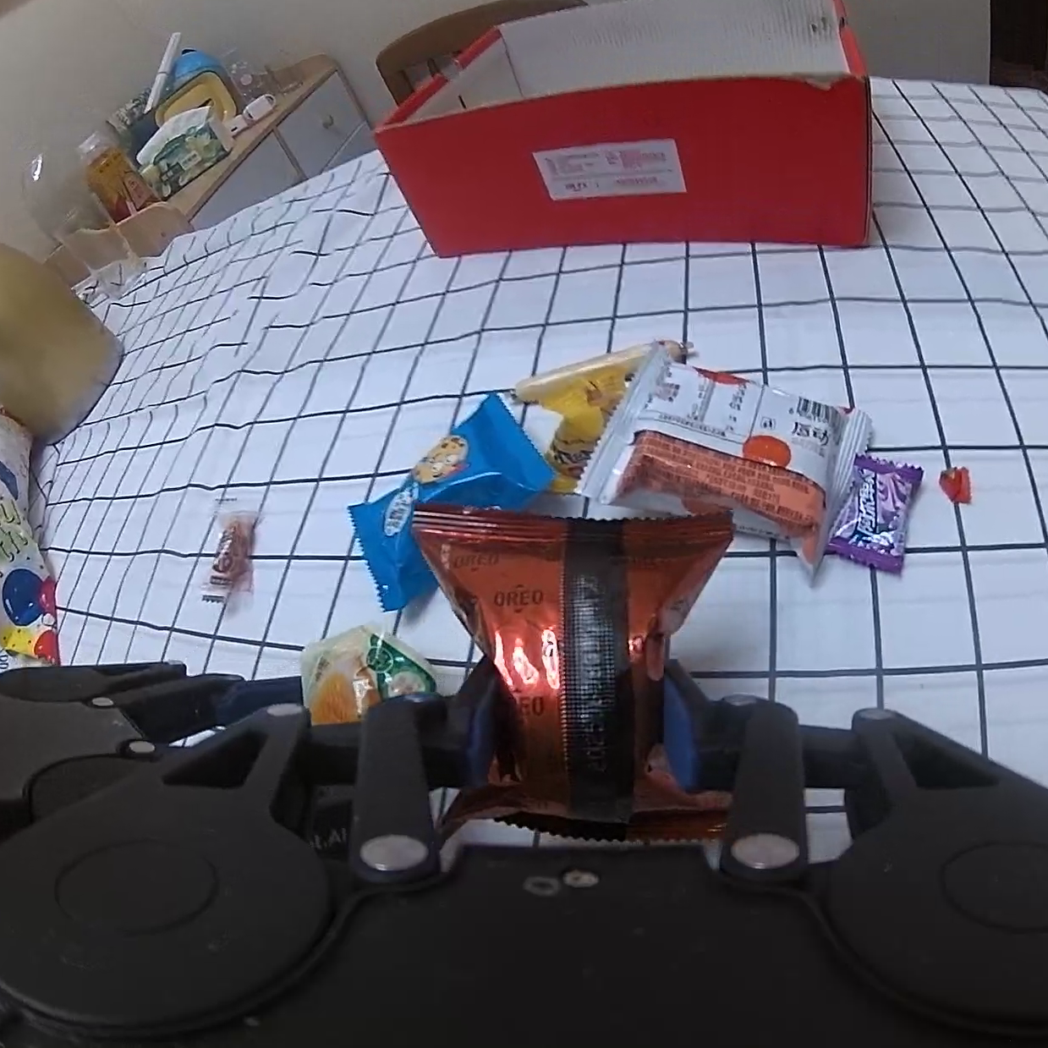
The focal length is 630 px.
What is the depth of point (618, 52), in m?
0.405
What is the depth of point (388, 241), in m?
0.445
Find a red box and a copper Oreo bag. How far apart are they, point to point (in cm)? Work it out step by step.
Red box: at (702, 117), depth ≈ 26.1 cm
Copper Oreo bag: at (575, 606), depth ≈ 12.7 cm
Gap across the image ≈ 22.6 cm
Depth gap = 26.1 - 12.7 = 13.4 cm
Straight-line distance = √(gap across the image² + depth gap²) = √(22.6² + 13.4²) = 26.3 cm
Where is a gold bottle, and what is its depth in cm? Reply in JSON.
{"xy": [63, 339], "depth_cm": 44.3}
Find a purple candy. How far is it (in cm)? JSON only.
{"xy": [871, 526], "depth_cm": 21.7}
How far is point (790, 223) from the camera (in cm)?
30.8
